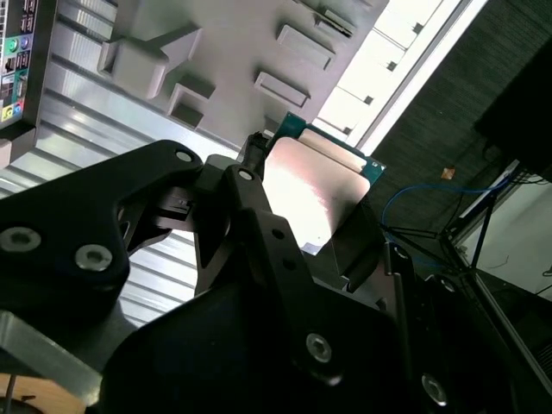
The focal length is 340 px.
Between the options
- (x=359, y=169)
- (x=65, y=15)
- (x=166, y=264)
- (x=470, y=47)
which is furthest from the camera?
(x=470, y=47)

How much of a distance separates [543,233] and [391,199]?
0.588m

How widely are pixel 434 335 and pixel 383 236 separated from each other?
52mm

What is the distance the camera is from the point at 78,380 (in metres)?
0.059

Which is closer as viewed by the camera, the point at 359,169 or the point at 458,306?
the point at 458,306

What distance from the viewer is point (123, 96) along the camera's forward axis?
1.194 ft

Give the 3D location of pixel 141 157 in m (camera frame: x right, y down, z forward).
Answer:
(-0.039, -0.014, 0.100)

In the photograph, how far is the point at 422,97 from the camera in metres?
1.170

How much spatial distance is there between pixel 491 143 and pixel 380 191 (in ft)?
1.396

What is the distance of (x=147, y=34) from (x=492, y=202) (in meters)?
1.217

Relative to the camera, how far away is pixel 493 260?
54.64 inches

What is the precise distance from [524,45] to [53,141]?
1.329 meters

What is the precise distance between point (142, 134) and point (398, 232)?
125.6cm

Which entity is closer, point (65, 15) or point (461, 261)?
point (65, 15)

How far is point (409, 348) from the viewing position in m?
0.077

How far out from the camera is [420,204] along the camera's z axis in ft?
4.576

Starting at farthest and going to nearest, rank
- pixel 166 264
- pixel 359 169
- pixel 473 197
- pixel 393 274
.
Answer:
pixel 473 197 → pixel 166 264 → pixel 359 169 → pixel 393 274

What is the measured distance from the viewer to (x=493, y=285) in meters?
1.508

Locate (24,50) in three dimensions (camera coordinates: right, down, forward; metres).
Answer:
(-0.236, -0.145, 0.319)

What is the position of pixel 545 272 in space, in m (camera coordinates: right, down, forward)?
(1.136, 0.285, 1.416)

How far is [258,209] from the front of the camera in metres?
0.096

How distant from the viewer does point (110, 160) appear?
0.093 meters

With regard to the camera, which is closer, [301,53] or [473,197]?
[301,53]
